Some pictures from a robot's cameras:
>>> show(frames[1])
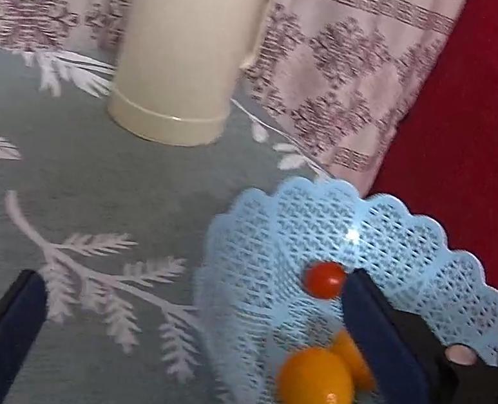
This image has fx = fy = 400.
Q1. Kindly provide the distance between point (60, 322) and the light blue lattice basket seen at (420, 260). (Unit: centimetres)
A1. 25.1 cm.

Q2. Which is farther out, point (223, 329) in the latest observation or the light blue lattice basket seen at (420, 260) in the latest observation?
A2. The light blue lattice basket seen at (420, 260) in the latest observation.

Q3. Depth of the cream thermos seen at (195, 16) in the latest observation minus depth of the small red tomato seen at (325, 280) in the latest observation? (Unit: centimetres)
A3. 4.5 cm.

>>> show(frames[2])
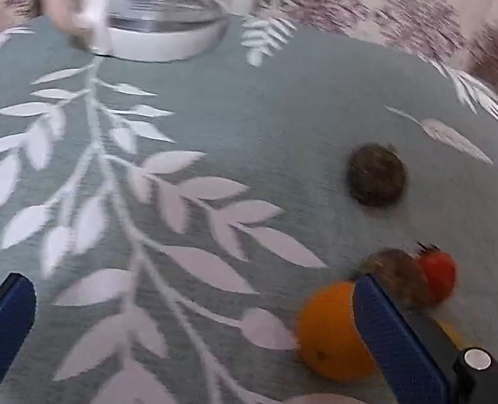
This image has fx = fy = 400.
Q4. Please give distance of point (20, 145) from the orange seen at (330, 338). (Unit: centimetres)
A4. 19.9 cm.

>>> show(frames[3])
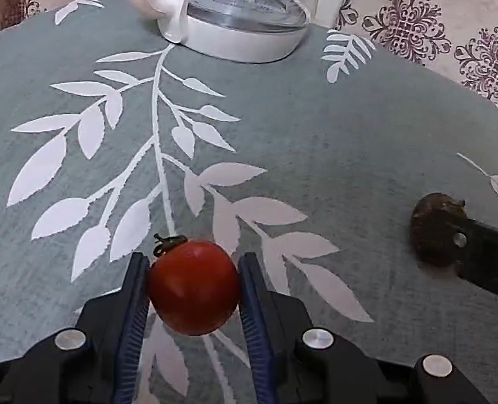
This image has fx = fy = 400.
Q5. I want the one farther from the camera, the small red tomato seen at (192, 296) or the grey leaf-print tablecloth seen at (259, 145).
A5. The grey leaf-print tablecloth.

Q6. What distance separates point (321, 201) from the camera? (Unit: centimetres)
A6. 22.3 cm.

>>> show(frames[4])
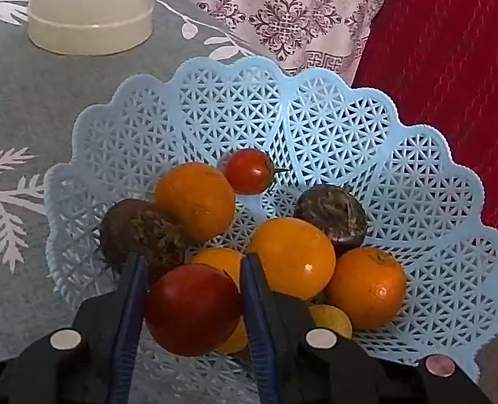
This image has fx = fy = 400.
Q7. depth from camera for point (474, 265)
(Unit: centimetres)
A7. 17.5 cm.

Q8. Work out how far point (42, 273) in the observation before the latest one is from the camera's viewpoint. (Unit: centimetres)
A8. 14.4 cm.

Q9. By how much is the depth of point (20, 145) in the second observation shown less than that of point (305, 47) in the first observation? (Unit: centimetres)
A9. 53.2 cm.

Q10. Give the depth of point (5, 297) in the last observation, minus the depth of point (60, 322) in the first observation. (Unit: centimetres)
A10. -3.7 cm.

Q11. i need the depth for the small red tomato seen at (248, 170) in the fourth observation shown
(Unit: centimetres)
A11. 21.9 cm.

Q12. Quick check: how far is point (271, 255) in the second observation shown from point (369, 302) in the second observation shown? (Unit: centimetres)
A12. 9.1 cm.

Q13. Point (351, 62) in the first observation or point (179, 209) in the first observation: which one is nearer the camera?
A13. Point (179, 209) in the first observation.

